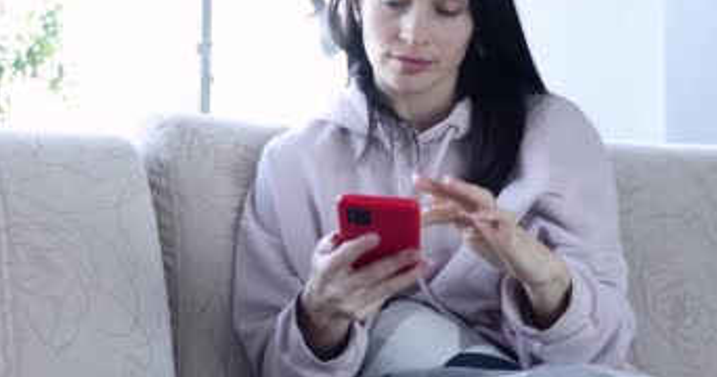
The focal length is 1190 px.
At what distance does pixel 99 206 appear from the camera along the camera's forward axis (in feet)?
4.49

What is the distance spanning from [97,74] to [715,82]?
2210mm

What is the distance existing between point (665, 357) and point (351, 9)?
2.09 ft

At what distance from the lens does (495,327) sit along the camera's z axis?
146cm

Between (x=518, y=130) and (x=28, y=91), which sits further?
(x=28, y=91)

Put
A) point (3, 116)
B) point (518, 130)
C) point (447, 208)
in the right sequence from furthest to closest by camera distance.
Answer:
point (3, 116) → point (518, 130) → point (447, 208)

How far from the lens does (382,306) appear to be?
55.9 inches

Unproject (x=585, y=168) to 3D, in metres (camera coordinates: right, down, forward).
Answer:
(0.28, -0.03, 1.50)

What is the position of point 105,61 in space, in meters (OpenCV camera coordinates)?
(-0.96, -0.48, 4.44)

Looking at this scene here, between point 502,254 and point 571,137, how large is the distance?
290 mm

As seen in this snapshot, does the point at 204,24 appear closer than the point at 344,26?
No

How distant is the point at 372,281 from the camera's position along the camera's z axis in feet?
4.12

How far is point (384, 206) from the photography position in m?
1.20

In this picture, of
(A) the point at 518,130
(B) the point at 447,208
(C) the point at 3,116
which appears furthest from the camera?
(C) the point at 3,116

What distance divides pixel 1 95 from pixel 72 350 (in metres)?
2.81

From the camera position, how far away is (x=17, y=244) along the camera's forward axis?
129 centimetres

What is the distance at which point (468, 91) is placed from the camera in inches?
63.4

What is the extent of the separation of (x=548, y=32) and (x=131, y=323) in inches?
145

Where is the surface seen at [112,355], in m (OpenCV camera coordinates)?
(-0.27, 0.18, 1.30)

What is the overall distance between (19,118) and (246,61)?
41.8 inches

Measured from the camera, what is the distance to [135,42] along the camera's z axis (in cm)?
457

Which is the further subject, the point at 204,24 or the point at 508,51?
the point at 204,24

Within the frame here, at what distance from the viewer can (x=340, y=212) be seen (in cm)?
122
